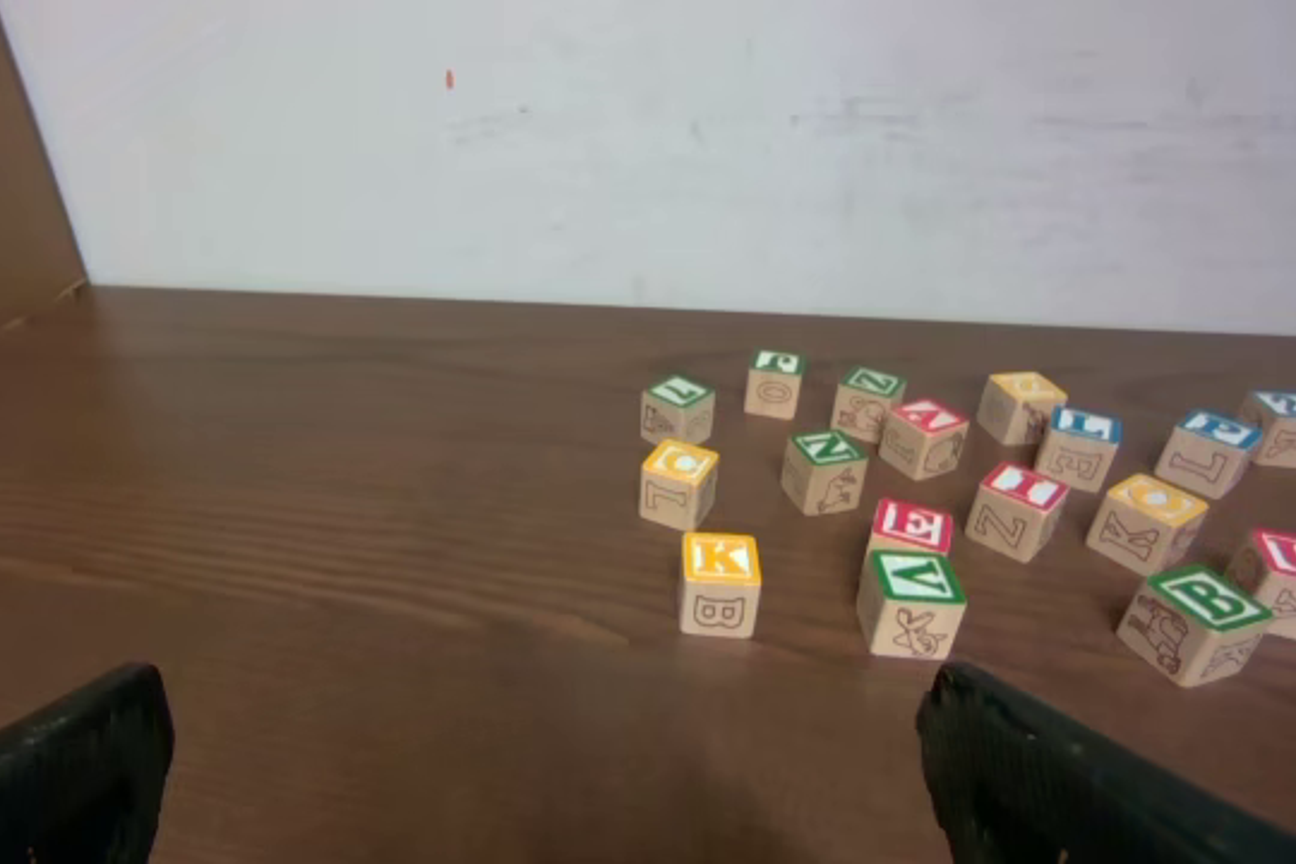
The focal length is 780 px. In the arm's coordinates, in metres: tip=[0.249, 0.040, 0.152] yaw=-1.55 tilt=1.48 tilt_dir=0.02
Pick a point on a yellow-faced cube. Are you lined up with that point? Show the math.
Yellow-faced cube: pixel (680, 471)
Where the gripper would land, going straight down: below the image
Gap right in the image ≈ 0.065 m
Gap up in the image ≈ 0.244 m
Image right, in the arm's axes = (cos(yaw), sin(yaw)) = (cos(-1.55), sin(-1.55)) = (0.021, -1.000)
Image up, in the arm's axes = (-sin(yaw), cos(yaw)) = (1.000, 0.021)
Move = gap right * image right + gap up * image up = 0.065 * (0.021, -1.000) + 0.244 * (1.000, 0.021) = (0.245, -0.060) m
Target = tip + move = (0.249, 0.040) + (0.245, -0.060) = (0.494, -0.020) m
Distance to move = sqrt(0.245^2 + (-0.060)^2) = 0.252 m
Lined up (within 0.02 m)? 0.252 >= 0.02, so no
